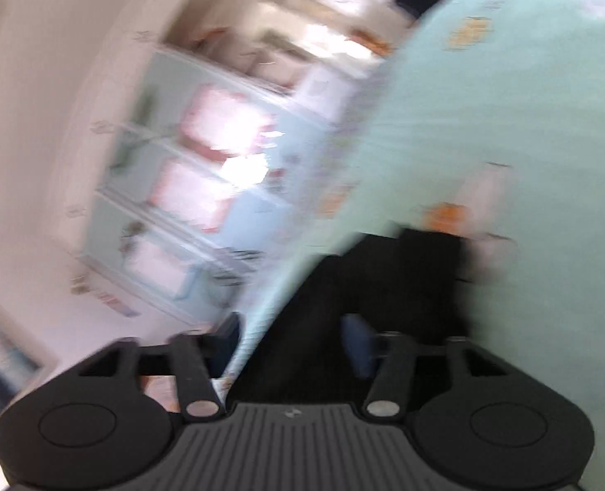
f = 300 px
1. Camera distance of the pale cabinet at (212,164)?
Maybe 94.1 in.
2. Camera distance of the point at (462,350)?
Maybe 3.0 in.
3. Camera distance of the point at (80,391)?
Maybe 2.0 in.
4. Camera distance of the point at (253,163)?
Maybe 94.6 in.
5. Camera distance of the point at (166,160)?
Maybe 92.8 in.
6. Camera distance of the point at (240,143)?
Maybe 92.3 in.
